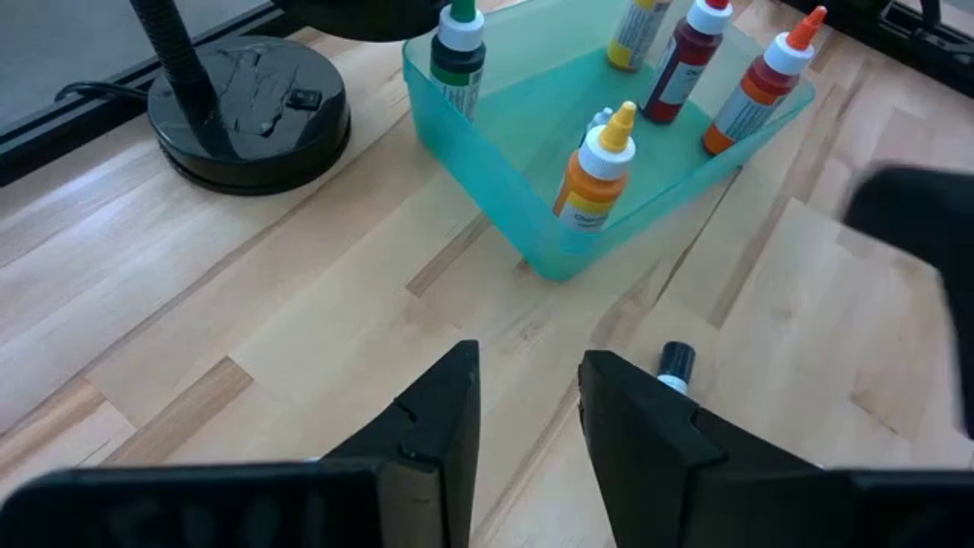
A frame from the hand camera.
Moving right, would the black round-based stand at (250, 111) be retreating from the gripper?
No

which direction does the teal tray at (536, 137) need to be dragged to reach the black round-based stand at (250, 111), right or left?
Left

So the gripper's too close to the teal tray at (536, 137) — which way should it move in the image, up or down?
Down

